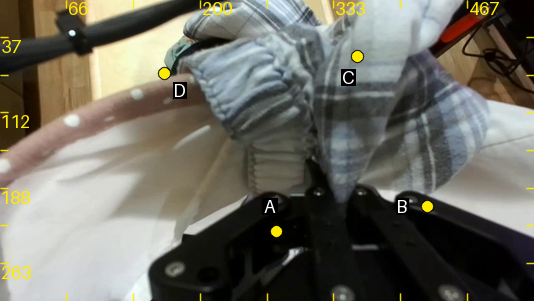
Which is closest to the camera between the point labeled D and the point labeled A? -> point labeled A
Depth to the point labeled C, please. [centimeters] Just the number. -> 12.3
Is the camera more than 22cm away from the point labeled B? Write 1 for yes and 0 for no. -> 0
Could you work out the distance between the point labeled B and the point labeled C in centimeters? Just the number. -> 6.4
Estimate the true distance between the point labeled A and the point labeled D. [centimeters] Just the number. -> 53.5
